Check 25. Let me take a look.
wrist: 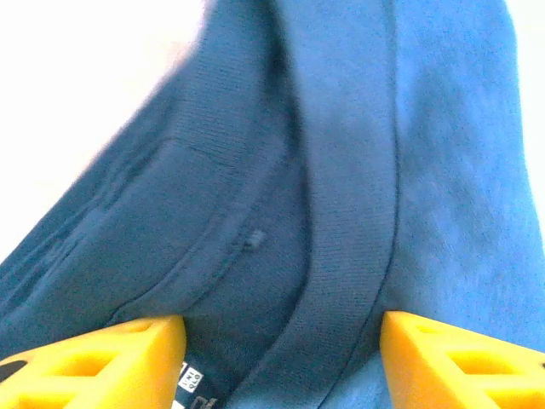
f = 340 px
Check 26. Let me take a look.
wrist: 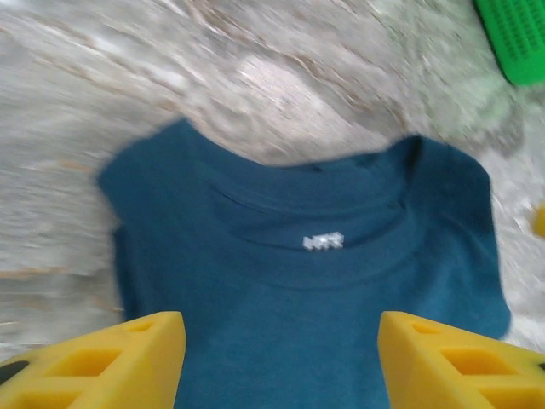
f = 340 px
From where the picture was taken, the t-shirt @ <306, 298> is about 183 mm away.
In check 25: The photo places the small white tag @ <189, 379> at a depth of 90 mm.
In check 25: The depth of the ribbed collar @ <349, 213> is 84 mm.
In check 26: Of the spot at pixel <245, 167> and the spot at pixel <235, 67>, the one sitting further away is the spot at pixel <235, 67>.
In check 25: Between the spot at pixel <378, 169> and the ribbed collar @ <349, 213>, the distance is 14 mm.
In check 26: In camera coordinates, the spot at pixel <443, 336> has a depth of 74 mm.
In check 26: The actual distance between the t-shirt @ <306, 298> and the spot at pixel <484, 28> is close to 453 mm.
